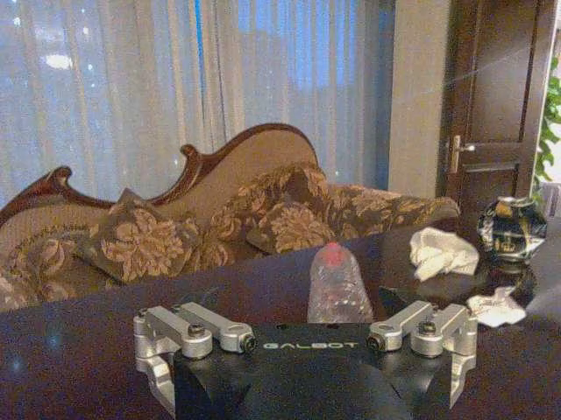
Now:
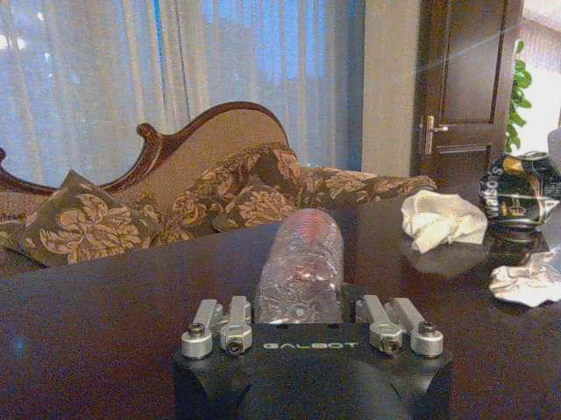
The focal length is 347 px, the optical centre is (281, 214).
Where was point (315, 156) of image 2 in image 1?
[343, 170]
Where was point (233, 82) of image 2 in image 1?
[266, 102]
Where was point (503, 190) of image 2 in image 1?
[497, 229]
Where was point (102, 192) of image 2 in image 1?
[151, 208]
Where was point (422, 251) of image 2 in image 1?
[422, 279]
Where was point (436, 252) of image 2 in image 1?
[435, 280]
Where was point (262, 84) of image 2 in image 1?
[293, 101]
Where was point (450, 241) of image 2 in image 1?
[446, 271]
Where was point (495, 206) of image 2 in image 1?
[490, 242]
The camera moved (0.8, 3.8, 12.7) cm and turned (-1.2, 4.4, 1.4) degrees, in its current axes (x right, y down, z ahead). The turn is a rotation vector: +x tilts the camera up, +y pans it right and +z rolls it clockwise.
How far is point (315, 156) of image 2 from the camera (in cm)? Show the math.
In image 1: (343, 170)
Lens distortion: small
With the camera's turn undone = (343, 170) rotated by (1.2, -4.4, -1.4) degrees = (315, 162)
Parallax in y = 162 − 156 = 6 px, too small to triangulate
Depth ≈ 300.6 cm
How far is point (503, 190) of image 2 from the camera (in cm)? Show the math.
In image 1: (497, 229)
Lens distortion: small
With the camera's turn undone = (497, 229) rotated by (1.2, -4.4, -1.4) degrees = (462, 216)
Parallax in x = 462 − 503 = -41 px
Pixels from centre = 462 − 281 = 181 px
Depth = (focal length × move right − pixels from centre × move ahead) ÷ parallax = (347 × 0.8 − 181 × 12.7) ÷ (-41) = (277.6 − 2298.7) ÷ (-41) = -2021.1 ÷ (-41) = 49.3 cm
